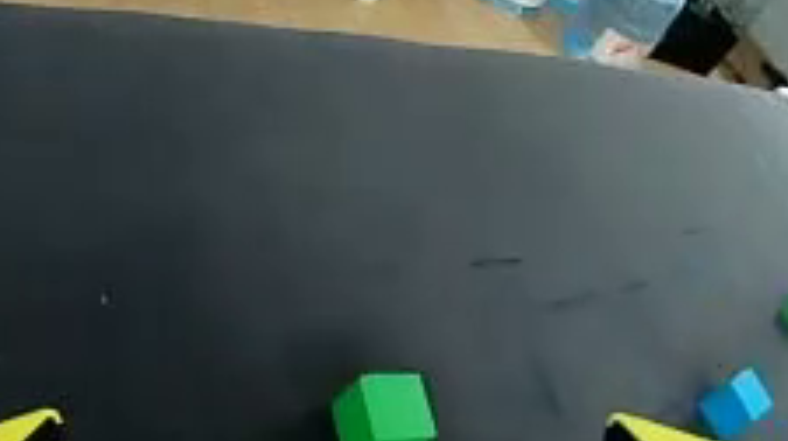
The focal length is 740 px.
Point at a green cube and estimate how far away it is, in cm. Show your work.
Position in the image: (386, 421)
Edge pixels: (338, 426), (427, 409)
Apparent size = sqrt((427 - 338)^2 + (426 - 409)^2) = 91 px
Physical size ≈ 3.8 cm
Depth = focal length * physical size / apparent size = 740 * 3.8 / 91 = 30.9 cm
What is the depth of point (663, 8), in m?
1.928
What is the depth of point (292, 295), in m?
0.340
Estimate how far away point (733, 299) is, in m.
0.486
